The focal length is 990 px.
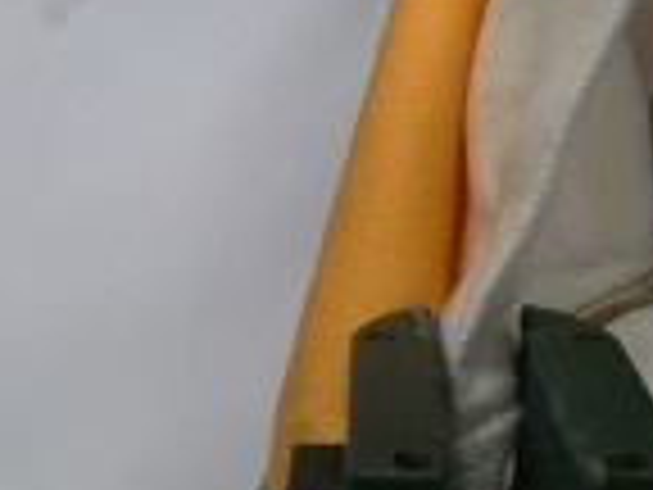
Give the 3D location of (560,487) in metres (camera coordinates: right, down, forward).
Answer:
(0.020, 0.021, 0.082)

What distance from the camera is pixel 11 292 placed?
19.2 cm

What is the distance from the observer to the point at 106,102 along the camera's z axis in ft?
0.697

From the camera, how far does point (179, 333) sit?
176 mm

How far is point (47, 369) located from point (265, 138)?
0.060 metres

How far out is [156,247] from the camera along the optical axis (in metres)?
0.188

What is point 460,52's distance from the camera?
0.123 meters

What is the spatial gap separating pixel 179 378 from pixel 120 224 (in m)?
0.038

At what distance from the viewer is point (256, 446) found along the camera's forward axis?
0.523 feet

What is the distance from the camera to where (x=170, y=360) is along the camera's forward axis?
17.3 cm

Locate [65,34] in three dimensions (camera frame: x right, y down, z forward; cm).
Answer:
(-5.8, -4.7, 22.8)

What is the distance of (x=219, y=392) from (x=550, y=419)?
0.090 metres

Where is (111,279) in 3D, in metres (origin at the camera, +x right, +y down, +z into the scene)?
(-0.040, 0.007, 0.187)

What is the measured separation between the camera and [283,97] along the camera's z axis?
0.654ft

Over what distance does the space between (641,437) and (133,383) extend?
0.366 ft

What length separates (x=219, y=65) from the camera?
209 mm
